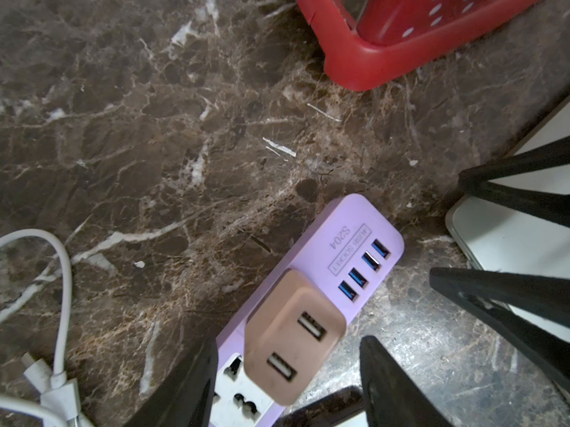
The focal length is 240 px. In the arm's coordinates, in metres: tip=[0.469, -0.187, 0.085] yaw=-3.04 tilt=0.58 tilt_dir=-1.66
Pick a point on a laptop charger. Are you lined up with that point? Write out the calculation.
Laptop charger: pixel (292, 340)
Going straight down, the gripper lands at: (286, 348)
Offset right in the picture ≈ 0.002 m
Offset up in the picture ≈ 0.005 m
Picture right, in the arm's axes = (cos(yaw), sin(yaw)) = (cos(-3.04), sin(-3.04)) = (-0.995, -0.101)
Picture up, in the arm's axes = (-sin(yaw), cos(yaw)) = (0.101, -0.995)
Move = offset right × picture right + offset up × picture up = 0.002 × (-0.995, -0.101) + 0.005 × (0.101, -0.995) = (-0.001, -0.005) m
Goal = tip + move = (0.469, -0.187) + (-0.001, -0.005) = (0.468, -0.192) m
Length of the move = √((-0.001)² + (-0.005)²) = 0.005 m
Lined up (within 0.02 m)? 0.005 < 0.02, so yes
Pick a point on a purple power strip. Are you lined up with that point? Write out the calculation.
Purple power strip: pixel (354, 237)
Going straight down, the gripper lands at: (286, 348)
Offset right in the picture ≈ 0.046 m
Offset up in the picture ≈ 0.042 m
Picture right, in the arm's axes = (cos(yaw), sin(yaw)) = (cos(-3.04), sin(-3.04)) = (-0.995, -0.101)
Picture up, in the arm's axes = (-sin(yaw), cos(yaw)) = (0.101, -0.995)
Move = offset right × picture right + offset up × picture up = 0.046 × (-0.995, -0.101) + 0.042 × (0.101, -0.995) = (-0.042, -0.046) m
Goal = tip + move = (0.469, -0.187) + (-0.042, -0.046) = (0.427, -0.233) m
Length of the move = √((-0.042)² + (-0.046)²) = 0.062 m
Lined up (within 0.02 m)? 0.062 ≥ 0.02, so no
